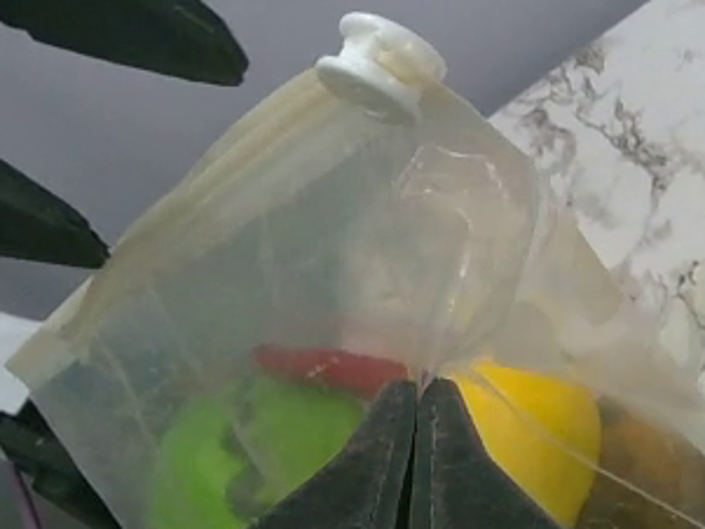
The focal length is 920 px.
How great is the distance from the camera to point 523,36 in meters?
0.676

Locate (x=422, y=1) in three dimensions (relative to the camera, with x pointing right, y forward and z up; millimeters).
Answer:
(51, 661, 189)

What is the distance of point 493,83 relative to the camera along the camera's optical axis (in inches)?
27.43

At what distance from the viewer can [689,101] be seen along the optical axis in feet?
1.667

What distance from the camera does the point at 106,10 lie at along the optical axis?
180mm

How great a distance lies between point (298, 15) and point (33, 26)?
1.573 feet

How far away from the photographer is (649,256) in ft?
1.487

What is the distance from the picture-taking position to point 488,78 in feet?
2.278

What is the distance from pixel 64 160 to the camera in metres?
0.735

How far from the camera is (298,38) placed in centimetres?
67.5

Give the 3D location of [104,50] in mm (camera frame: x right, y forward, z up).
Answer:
(-50, 194, 44)

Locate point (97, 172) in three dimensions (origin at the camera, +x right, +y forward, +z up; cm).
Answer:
(-19.6, 74.1, 7.2)

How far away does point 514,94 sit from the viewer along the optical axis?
70.2 cm
